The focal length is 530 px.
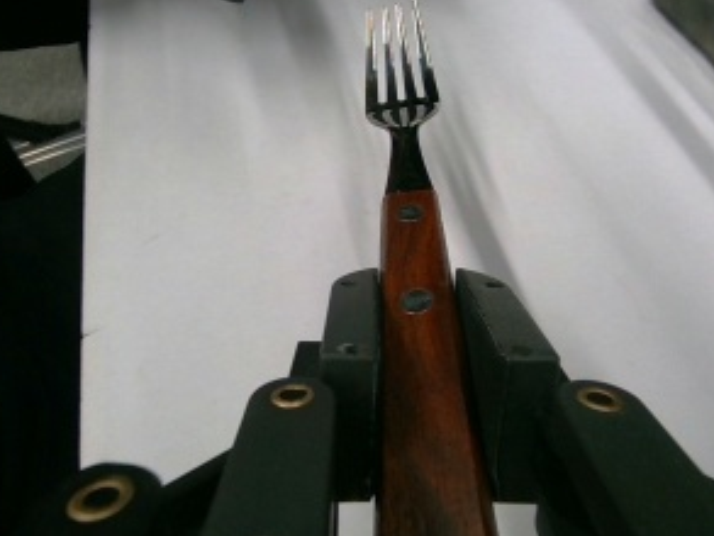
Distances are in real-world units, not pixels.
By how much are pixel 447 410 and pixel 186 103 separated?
0.731 feet

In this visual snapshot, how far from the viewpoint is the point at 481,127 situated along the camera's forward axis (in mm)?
208

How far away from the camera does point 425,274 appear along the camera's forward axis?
3.77 inches

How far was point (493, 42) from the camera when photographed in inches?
9.05

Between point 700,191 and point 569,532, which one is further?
point 700,191

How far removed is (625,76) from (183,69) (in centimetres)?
20.2

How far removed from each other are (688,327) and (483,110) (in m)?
0.11

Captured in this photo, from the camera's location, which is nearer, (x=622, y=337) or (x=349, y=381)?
(x=349, y=381)

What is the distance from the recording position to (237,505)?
0.165ft

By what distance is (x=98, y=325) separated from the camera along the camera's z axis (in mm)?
198

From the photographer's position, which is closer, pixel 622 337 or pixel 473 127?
pixel 622 337

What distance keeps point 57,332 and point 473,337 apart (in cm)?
25.4

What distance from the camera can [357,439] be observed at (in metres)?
0.07

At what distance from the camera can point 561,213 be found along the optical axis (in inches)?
7.16

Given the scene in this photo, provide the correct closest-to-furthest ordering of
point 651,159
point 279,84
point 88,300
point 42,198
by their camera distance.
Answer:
point 651,159 < point 88,300 < point 279,84 < point 42,198

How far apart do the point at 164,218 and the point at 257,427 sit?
0.18m

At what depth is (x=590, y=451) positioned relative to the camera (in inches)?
2.21

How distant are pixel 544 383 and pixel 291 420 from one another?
0.03 metres

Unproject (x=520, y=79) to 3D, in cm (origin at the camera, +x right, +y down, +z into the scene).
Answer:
(6.7, -7.7, 21.6)

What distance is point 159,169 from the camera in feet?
0.77

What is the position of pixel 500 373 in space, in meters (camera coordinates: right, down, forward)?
(0.019, 0.014, 0.071)

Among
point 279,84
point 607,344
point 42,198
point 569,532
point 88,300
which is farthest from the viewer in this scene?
point 42,198

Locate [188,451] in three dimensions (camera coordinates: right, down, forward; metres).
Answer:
(-0.053, 0.058, 0.167)
